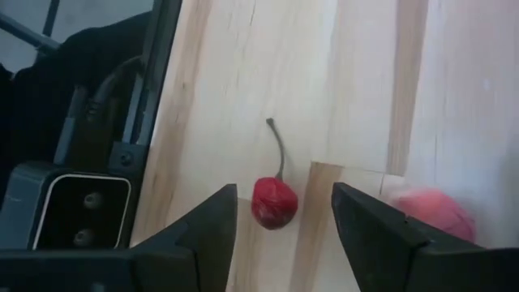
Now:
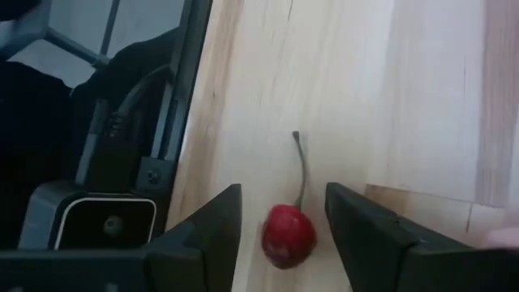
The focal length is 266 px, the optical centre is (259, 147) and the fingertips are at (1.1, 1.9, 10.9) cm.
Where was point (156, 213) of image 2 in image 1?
[131, 190]
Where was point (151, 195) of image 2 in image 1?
[125, 174]
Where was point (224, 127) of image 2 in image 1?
[193, 116]
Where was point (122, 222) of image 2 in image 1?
[100, 198]
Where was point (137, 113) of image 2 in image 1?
[112, 101]
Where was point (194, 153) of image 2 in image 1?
[165, 139]
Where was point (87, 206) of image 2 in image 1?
[68, 182]
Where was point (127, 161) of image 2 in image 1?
[103, 143]
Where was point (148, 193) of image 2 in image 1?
[123, 173]
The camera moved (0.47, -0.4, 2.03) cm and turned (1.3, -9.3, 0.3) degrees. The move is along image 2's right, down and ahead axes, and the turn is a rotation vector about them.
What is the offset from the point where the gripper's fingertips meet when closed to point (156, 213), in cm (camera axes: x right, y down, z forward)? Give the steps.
In image 1: (131, 190)
Lens distortion: small
With the camera's turn undone = (131, 190) rotated by (-1.3, 9.3, -0.3) degrees = (181, 194)
Shift in x = 181 - 156 = 25 px
Pixels from centre = 181 - 259 = -78 px
Depth = (focal length · move right - pixels from centre · move ahead) / shift = (266 · 0.47 - (-78) · 2.03) / 25 = (125.02 - (-158.34)) / 25 = 283.36 / 25 = 11.3 cm
Right of the camera = (x - centre x) · depth / focal length = (156 - 259) · 11.3 / 266 = -4.4 cm
Down from the camera = (y - centre y) · depth / focal length = (213 - 147) · 11.3 / 266 = 2.8 cm
From the fingertips = (right, down, depth) - fingertips = (-4.4, 2.8, 11.3) - (1.1, 1.9, 10.9) = (-5.5, 0.9, 0.4) cm
Between the fingers? no
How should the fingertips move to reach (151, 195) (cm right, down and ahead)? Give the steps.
In image 1: (125, 174)
Lens distortion: small
With the camera's turn undone = (125, 174) rotated by (-1.3, 9.3, -0.3) degrees = (175, 179)
Shift in x = 175 - 151 = 24 px
Pixels from centre = 175 - 259 = -84 px
Depth = (focal length · move right - pixels from centre · move ahead) / shift = (266 · 0.47 - (-84) · 2.03) / 24 = (125.02 - (-170.52)) / 24 = 295.54 / 24 = 12.3 cm
Right of the camera = (x - centre x) · depth / focal length = (151 - 259) · 12.3 / 266 = -5.0 cm
Down from the camera = (y - centre y) · depth / focal length = (195 - 147) · 12.3 / 266 = 2.2 cm
From the fingertips = (right, down, depth) - fingertips = (-5.0, 2.2, 12.3) - (1.1, 1.9, 10.9) = (-6.1, 0.3, 1.4) cm
Between the fingers? no
